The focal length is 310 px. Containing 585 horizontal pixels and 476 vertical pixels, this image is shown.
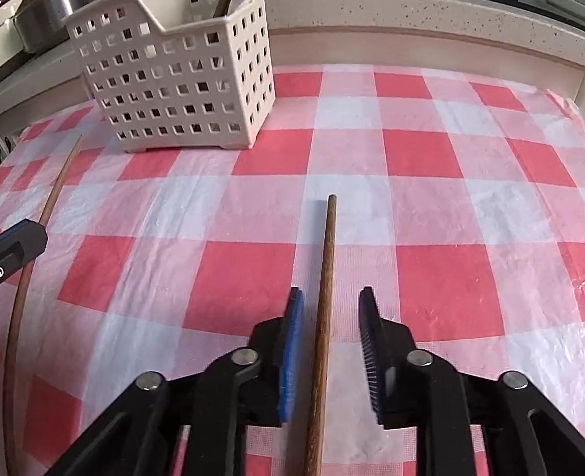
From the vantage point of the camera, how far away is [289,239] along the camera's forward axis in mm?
184

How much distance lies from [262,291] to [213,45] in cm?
15.4

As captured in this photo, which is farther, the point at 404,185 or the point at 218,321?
the point at 404,185

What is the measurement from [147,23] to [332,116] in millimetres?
172

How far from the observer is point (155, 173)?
9.54 inches

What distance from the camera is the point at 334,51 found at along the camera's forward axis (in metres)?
0.312

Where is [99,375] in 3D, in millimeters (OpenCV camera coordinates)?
(-112, 78, 142)

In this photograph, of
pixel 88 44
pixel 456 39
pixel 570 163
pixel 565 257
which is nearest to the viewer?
pixel 565 257

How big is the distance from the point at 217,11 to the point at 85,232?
199mm

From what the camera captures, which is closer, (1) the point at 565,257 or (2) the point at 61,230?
(1) the point at 565,257

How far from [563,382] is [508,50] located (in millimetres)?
354

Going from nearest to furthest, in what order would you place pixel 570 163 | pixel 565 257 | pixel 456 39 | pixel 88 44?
pixel 565 257 < pixel 88 44 < pixel 570 163 < pixel 456 39

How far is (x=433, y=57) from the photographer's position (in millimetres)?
294

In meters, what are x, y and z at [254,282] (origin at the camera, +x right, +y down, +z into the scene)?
(-0.021, 0.024, 0.170)

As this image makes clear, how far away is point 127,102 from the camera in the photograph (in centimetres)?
21.8

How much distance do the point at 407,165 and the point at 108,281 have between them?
222mm

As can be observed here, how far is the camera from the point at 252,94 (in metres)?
0.220

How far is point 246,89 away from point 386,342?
19.4 cm

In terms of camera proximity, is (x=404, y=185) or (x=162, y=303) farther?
(x=404, y=185)

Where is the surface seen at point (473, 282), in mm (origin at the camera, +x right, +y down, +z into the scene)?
(97, 25, 150)

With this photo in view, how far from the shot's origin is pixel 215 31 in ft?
0.527

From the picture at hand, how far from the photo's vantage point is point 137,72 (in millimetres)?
194

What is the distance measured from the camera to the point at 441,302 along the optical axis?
0.147m
